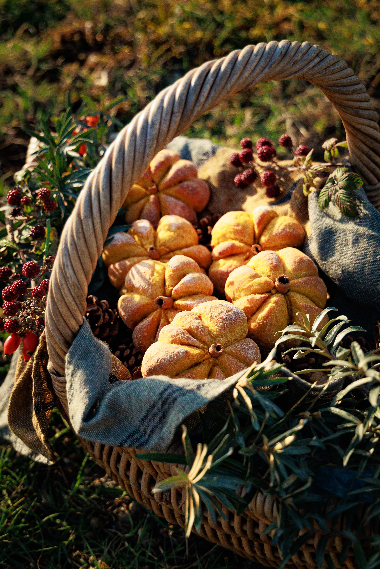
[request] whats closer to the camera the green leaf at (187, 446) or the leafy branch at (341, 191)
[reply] the green leaf
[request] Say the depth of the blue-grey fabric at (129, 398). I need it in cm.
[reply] approx. 43.4 cm
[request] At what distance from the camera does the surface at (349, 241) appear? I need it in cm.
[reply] approx. 55.1 cm
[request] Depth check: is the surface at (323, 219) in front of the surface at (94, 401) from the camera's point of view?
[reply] no
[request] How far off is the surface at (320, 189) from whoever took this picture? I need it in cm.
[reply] approx. 58.5 cm
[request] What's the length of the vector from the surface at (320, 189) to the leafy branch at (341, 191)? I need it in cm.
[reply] approx. 3.6 cm
